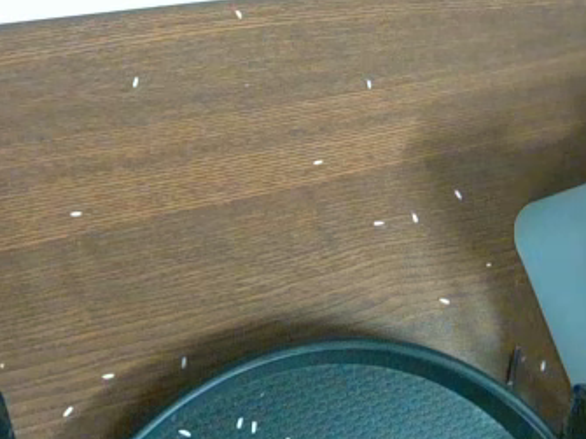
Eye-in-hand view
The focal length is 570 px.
the round tray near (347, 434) lateral side vs the fingertips - Right.
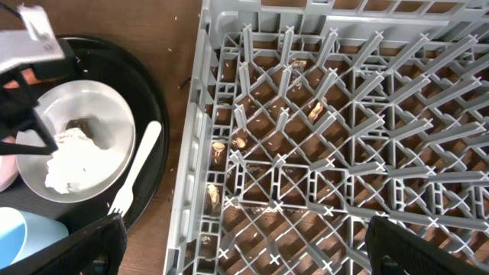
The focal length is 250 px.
the light blue cup lateral side vs the fingertips - Left.
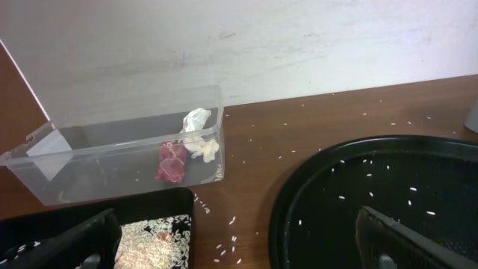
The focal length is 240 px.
the white tissue near (199, 148) lateral side vs the fingertips - Left.
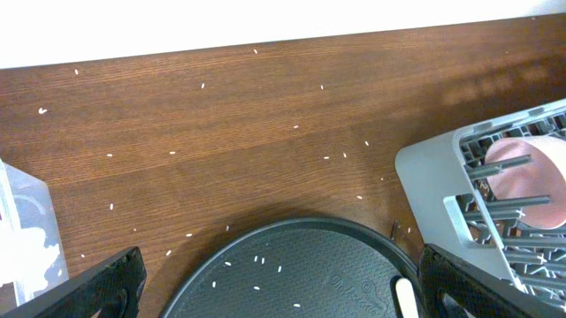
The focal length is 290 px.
the round tray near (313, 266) lateral side vs the fingertips - Right.
